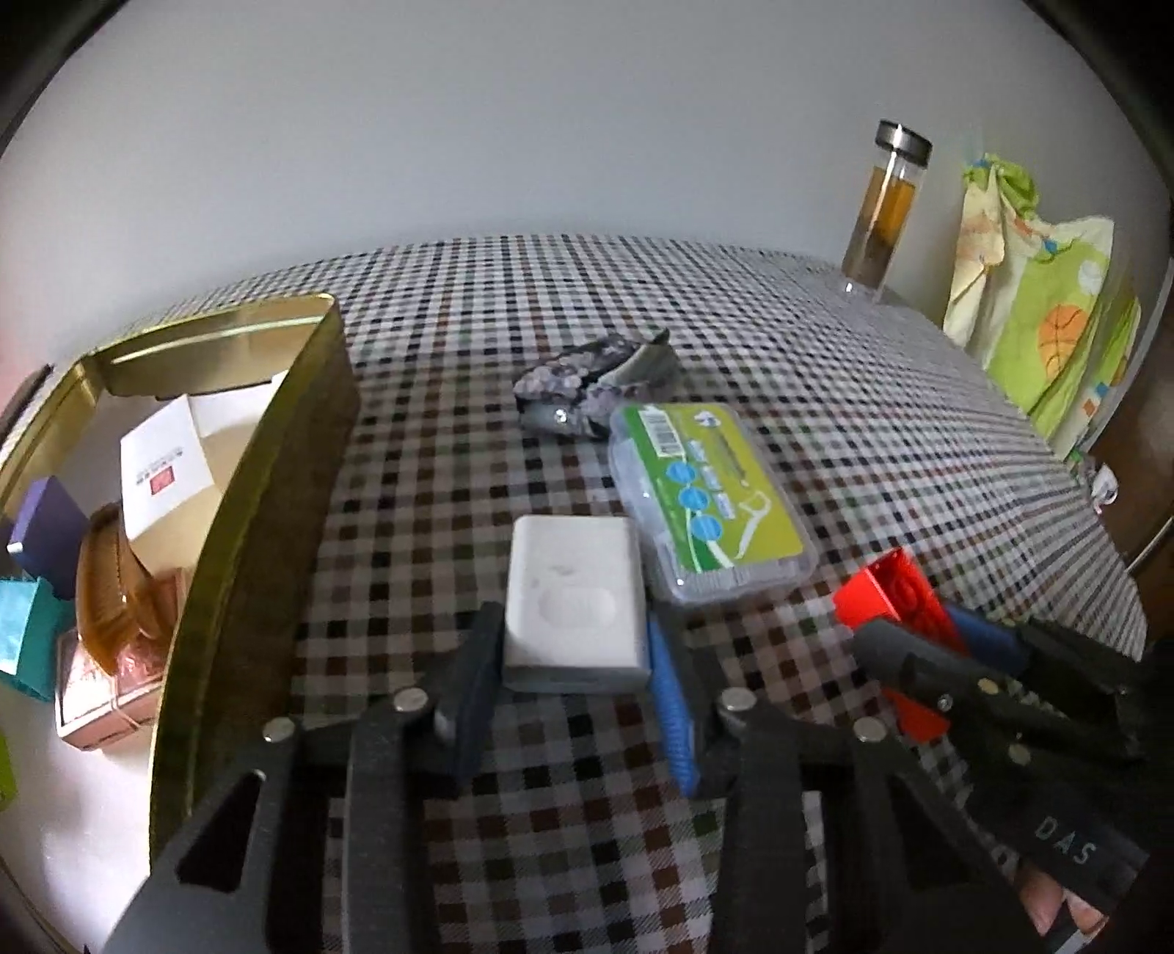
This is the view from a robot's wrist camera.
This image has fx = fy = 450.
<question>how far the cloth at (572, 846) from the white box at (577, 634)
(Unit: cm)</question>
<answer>About 6cm.</answer>
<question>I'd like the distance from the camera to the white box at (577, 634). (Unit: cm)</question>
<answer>10cm, roughly.</answer>
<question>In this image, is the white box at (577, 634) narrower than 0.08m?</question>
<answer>Yes.</answer>
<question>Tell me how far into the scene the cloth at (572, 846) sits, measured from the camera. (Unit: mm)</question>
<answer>I'd estimate 88mm.</answer>
